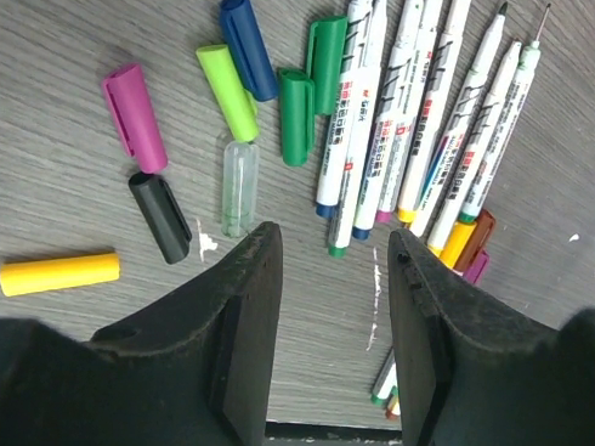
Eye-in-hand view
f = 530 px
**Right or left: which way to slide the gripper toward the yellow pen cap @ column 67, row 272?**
left

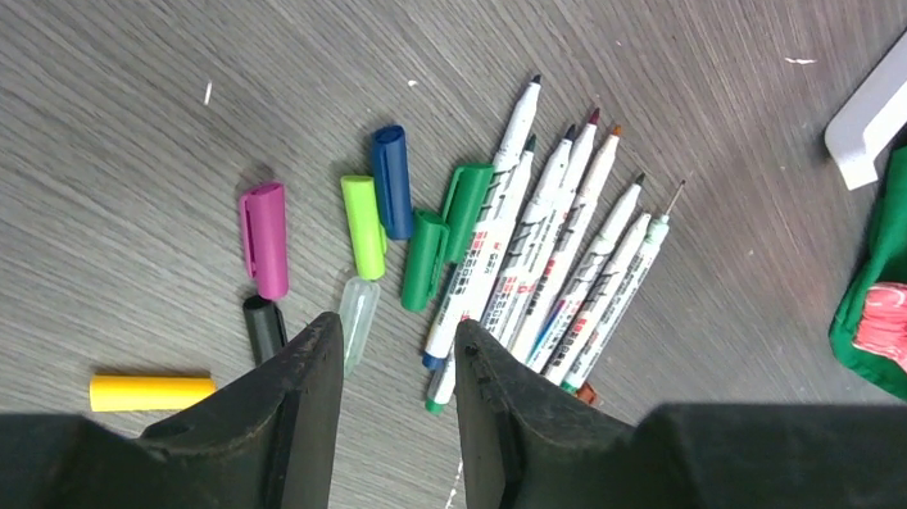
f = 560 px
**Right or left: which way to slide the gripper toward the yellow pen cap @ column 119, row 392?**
left

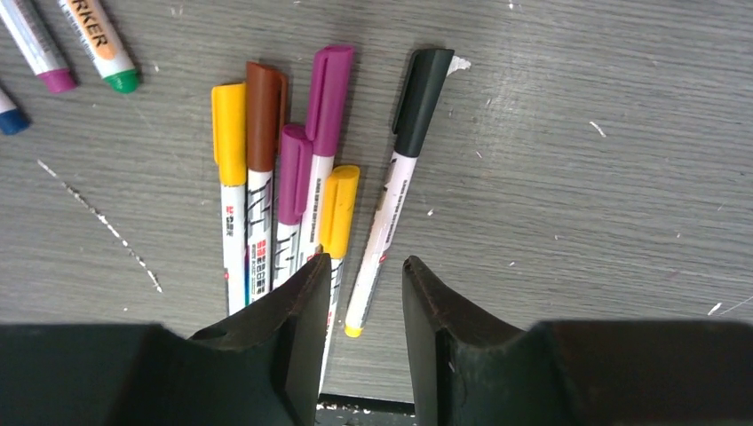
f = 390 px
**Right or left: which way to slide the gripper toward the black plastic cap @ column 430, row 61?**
right

